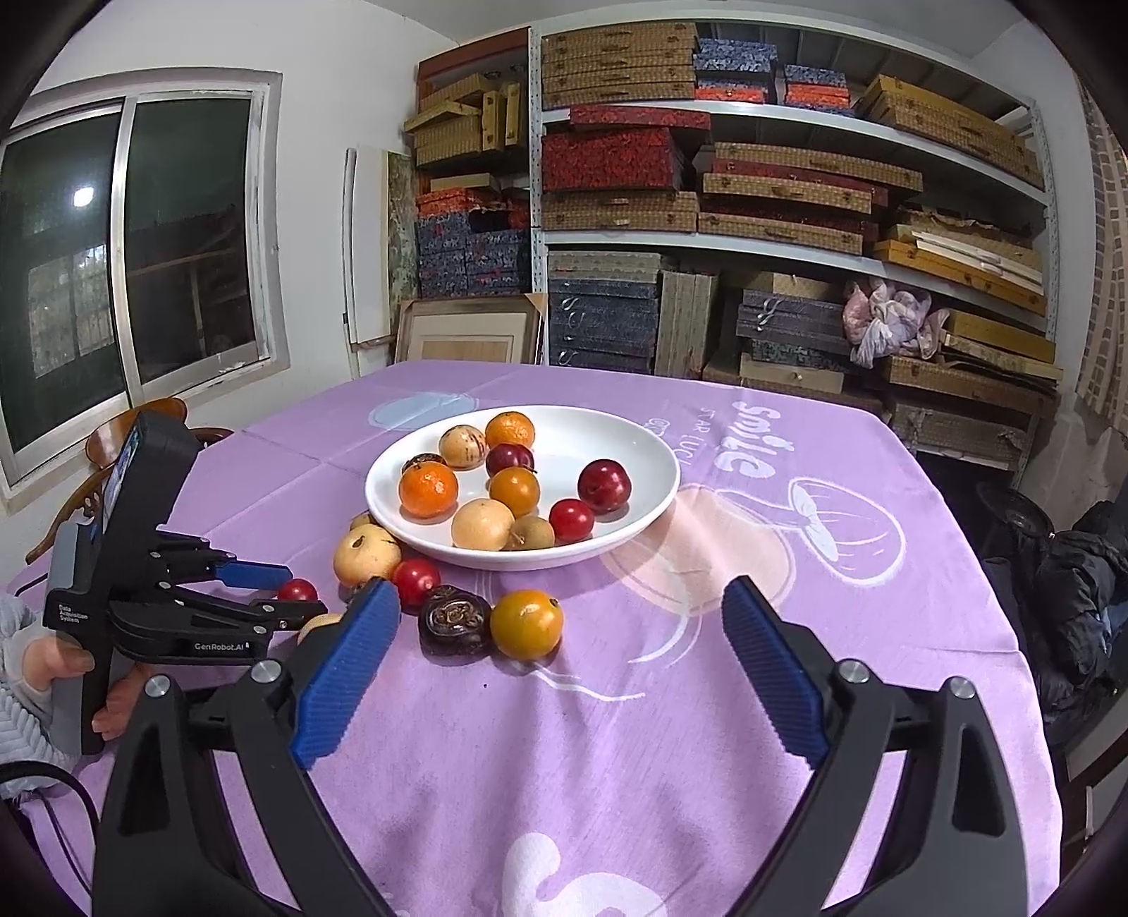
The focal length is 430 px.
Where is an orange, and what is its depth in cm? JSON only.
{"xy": [428, 488], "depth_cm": 31.0}
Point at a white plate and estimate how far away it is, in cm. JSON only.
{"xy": [573, 437], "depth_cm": 44.3}
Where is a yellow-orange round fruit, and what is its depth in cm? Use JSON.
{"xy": [526, 622], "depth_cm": 20.6}
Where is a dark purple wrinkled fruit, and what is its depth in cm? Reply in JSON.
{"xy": [452, 616], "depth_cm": 22.1}
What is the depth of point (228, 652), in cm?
14.2
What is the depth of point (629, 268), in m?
1.324
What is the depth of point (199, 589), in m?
0.243
